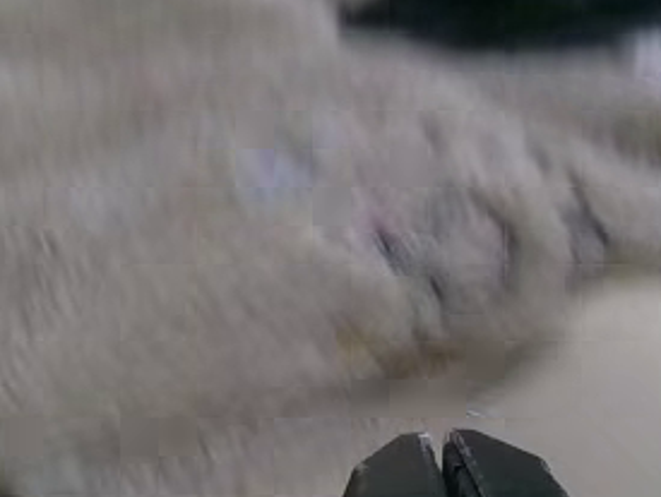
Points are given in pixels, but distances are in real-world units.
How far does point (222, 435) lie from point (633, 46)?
106mm

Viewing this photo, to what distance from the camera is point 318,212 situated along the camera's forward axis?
6.10 inches

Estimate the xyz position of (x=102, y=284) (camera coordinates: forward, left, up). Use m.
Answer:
(0.143, 0.034, -0.006)

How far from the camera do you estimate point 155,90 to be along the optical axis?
0.169m

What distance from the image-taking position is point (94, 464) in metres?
0.143

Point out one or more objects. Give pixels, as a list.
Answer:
- towel (186, 284)

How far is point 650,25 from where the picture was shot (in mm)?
183

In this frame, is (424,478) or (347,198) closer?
(424,478)

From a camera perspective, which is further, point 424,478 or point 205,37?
point 205,37

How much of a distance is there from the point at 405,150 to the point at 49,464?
0.077m

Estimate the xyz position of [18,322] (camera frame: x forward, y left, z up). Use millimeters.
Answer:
(136, 44, -11)

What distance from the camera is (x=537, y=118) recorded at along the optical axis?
0.574 feet

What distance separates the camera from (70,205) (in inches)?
5.74

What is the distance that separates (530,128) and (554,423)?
0.055m

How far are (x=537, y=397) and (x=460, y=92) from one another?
0.060 metres

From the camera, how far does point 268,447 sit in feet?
0.510

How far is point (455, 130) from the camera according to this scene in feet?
0.554
